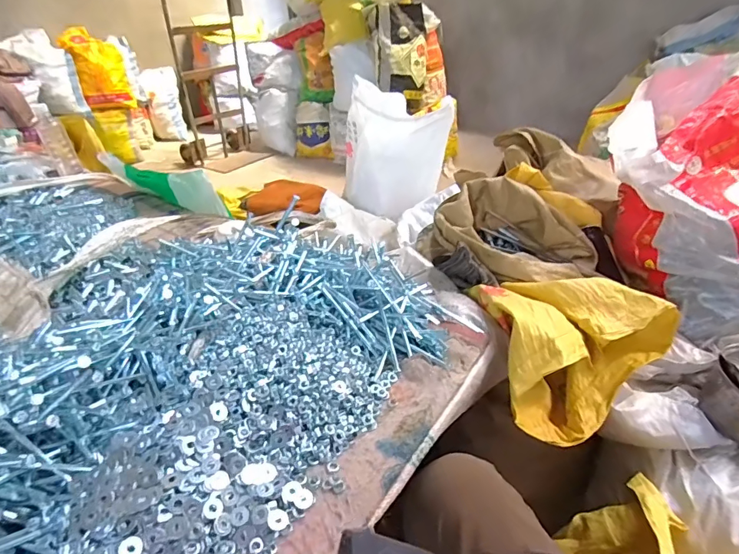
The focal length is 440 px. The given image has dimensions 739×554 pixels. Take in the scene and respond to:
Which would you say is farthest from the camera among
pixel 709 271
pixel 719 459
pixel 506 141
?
pixel 506 141

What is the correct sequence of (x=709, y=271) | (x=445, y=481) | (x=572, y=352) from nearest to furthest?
(x=445, y=481)
(x=572, y=352)
(x=709, y=271)

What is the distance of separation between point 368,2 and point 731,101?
7.192 ft

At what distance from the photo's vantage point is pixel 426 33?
245.9cm

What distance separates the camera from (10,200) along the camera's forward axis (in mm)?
1143

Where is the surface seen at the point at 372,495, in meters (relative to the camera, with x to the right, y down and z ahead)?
(0.003, 0.230, 0.458)

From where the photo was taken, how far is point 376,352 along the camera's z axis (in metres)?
0.625

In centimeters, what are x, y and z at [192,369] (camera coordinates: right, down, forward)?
(-22.6, 11.8, 55.5)

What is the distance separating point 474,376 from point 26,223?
1.064 metres

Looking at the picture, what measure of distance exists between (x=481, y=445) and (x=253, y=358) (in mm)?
499

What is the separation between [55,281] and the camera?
73.5 cm

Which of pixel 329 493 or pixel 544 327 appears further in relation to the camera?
pixel 544 327

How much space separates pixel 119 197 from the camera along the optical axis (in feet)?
3.908

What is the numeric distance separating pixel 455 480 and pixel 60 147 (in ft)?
4.444

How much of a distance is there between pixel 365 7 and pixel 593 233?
2.214m

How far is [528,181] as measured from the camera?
95.3 cm

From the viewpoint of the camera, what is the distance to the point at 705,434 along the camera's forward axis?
67.8cm

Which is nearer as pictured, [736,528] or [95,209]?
[736,528]

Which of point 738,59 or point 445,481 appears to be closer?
point 445,481

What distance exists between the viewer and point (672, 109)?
931mm

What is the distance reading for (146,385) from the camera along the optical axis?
0.554 meters

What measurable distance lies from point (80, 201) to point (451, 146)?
218.9 cm

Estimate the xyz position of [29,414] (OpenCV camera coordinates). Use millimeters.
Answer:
(-370, 150, 475)
